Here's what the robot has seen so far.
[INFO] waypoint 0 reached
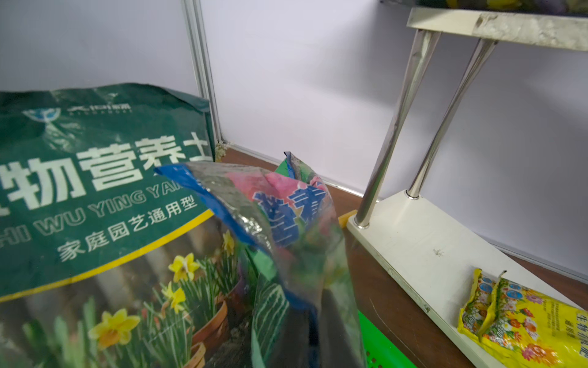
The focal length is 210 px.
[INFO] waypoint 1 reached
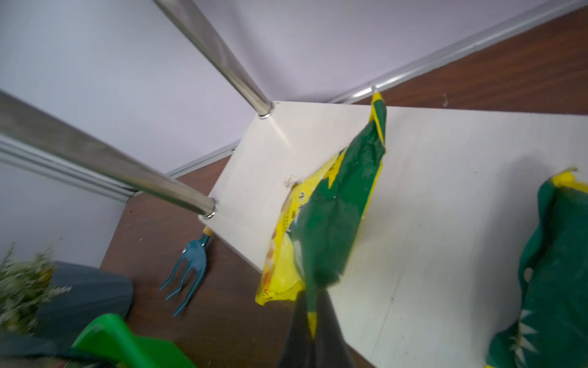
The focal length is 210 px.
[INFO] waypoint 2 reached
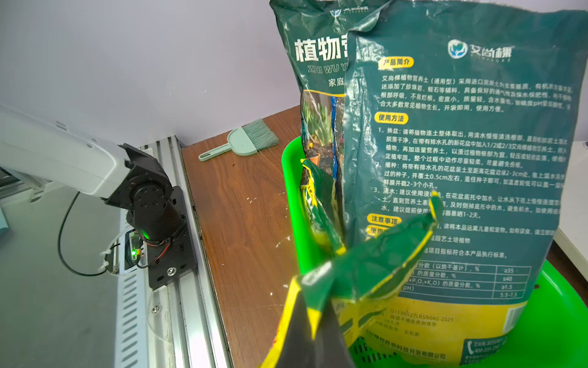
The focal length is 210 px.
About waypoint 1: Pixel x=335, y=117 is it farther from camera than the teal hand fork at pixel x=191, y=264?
No.

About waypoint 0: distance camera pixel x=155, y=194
18.1 cm.

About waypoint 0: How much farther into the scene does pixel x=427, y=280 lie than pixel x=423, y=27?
10.4 cm.

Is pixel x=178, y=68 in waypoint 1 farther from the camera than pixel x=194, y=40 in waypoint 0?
No.

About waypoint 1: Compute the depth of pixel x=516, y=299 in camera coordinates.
11.4 cm.

